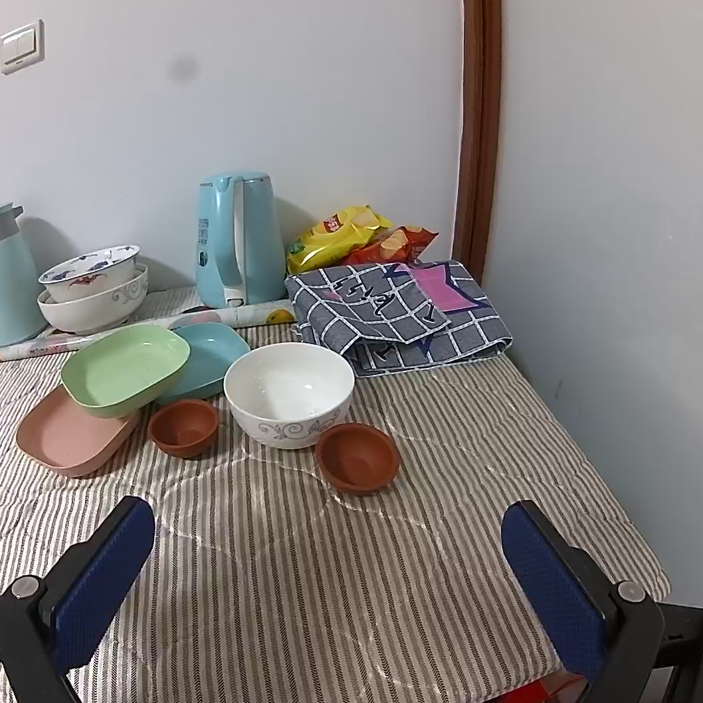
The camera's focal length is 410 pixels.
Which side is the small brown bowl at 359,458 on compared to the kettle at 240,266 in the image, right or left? right
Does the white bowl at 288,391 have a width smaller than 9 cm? no
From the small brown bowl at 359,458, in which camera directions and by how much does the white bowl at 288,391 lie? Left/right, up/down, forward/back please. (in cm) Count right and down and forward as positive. -6.8, -5.8, +5.9
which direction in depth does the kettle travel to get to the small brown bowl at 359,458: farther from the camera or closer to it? closer
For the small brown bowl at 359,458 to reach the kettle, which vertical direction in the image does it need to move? up
